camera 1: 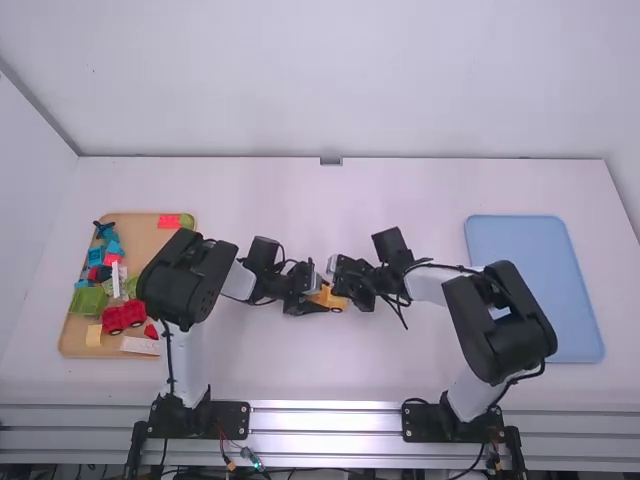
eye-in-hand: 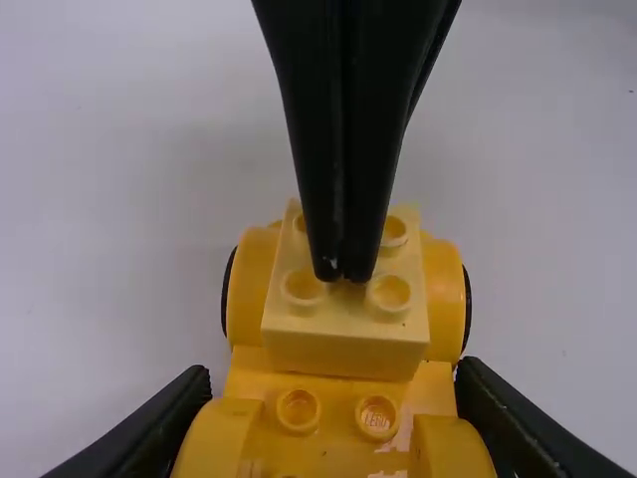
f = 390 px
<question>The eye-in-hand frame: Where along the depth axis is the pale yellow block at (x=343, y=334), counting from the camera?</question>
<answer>3.0 inches</answer>
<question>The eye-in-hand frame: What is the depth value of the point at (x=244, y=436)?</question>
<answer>2.8 inches</answer>
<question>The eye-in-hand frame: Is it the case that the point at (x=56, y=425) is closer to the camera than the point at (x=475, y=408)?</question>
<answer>no</answer>
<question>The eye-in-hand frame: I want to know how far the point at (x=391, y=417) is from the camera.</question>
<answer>3.1 inches</answer>
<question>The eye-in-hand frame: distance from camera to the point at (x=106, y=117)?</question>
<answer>7.1 inches</answer>
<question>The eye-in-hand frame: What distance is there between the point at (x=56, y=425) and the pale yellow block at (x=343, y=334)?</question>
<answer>3.1 inches</answer>
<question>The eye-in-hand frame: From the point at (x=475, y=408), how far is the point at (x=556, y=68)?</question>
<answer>8.7 inches</answer>
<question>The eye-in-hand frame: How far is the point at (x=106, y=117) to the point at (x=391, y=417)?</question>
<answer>7.1 inches</answer>
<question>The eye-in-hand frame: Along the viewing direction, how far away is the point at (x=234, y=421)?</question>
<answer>2.9 inches</answer>
